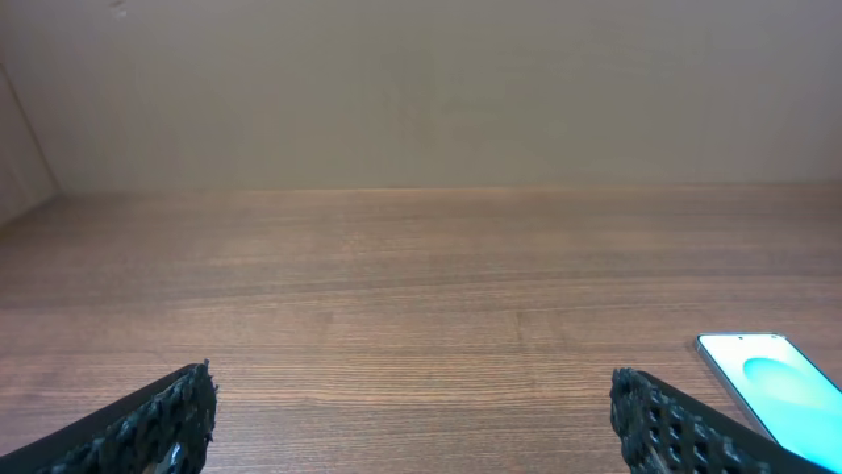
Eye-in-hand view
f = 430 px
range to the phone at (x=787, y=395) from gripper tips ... 32.8 cm
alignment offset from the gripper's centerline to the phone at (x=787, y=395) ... right: 25.2 cm / down: 15.3 cm
